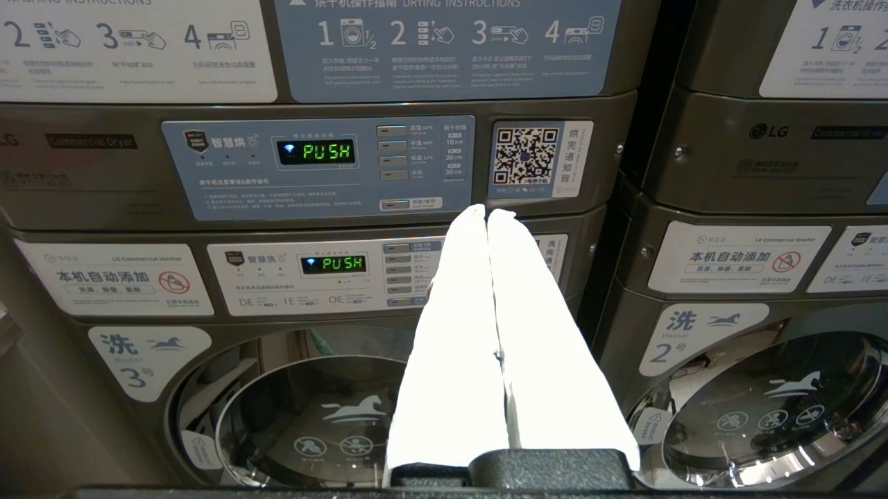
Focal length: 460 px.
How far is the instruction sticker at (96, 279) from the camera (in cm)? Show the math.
Real span: about 19.4 cm
Opposite edges: (39, 278), (202, 281)
Span in pixels = sqrt((202 - 39)^2 + (281 - 278)^2) = 163 px
Depth = focal length * real span / span in pixels = 460 * 19.4 / 163 = 54.7 cm
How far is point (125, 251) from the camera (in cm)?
49.2
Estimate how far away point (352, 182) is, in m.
0.45
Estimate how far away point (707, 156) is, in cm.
48.2
